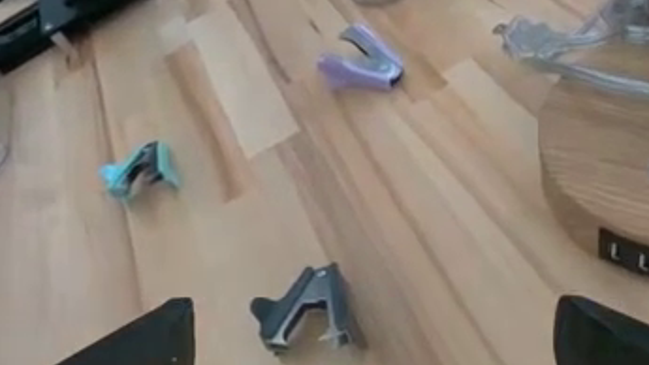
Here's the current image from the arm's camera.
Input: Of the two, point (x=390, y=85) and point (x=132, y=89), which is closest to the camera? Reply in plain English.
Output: Point (x=390, y=85), by the look of it.
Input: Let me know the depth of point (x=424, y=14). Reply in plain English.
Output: Close to 17.7 in.
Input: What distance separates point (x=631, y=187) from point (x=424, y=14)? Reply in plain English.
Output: Looks like 9.0 in.
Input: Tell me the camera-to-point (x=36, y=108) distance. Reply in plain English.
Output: Its depth is about 22.4 in.
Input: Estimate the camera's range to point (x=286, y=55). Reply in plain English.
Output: 18.8 in or so.
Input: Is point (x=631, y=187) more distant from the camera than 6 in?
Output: Yep.
